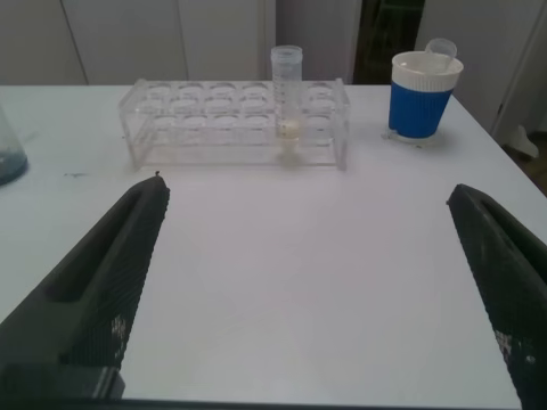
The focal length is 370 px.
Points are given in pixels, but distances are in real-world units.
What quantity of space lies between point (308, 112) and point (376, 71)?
97.92 inches

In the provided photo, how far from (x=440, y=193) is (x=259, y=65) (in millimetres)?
845

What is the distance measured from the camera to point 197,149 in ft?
1.432

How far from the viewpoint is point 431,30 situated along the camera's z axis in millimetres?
1417

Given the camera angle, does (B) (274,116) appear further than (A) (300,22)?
No

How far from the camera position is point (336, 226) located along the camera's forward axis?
33.9cm

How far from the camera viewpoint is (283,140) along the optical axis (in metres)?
0.403

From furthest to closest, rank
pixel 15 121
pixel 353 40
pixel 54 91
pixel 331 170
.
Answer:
pixel 353 40, pixel 54 91, pixel 15 121, pixel 331 170

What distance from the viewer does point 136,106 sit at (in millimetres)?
394

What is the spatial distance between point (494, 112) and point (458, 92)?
170 millimetres

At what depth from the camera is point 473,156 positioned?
431 mm

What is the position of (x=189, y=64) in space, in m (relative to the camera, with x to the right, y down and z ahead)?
(-0.300, -0.506, 1.336)

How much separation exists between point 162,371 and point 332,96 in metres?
0.317

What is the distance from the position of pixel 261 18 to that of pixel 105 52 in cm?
66.7

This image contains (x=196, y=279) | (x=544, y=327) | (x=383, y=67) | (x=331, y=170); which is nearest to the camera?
(x=544, y=327)

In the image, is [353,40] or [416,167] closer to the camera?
[416,167]

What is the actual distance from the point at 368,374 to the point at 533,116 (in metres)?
1.965

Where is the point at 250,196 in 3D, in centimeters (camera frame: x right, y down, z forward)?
(-2.3, -0.9, 37.4)

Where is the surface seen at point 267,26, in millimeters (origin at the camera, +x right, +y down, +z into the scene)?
(-17, -497, 1033)

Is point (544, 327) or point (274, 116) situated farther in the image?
point (274, 116)

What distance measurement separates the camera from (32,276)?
11.72 inches

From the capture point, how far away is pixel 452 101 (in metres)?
0.547

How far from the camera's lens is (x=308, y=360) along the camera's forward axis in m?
0.239
